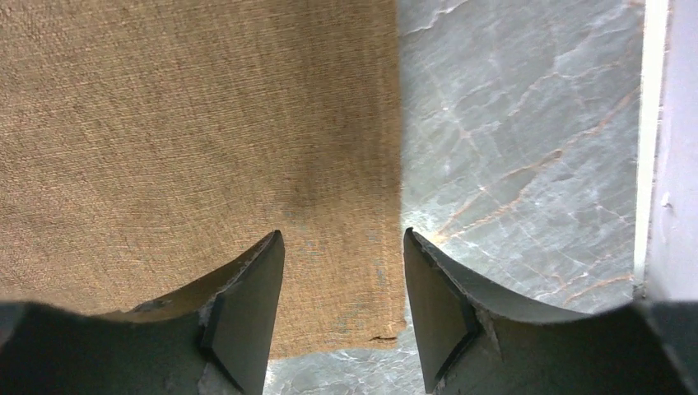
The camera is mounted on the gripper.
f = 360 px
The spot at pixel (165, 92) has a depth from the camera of 132 mm.
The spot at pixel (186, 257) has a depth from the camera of 174 mm.
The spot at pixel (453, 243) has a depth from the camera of 182 mm.
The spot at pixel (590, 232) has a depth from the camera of 185 mm.
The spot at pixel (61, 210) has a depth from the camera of 155 mm.
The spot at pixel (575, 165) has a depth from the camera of 163 mm.
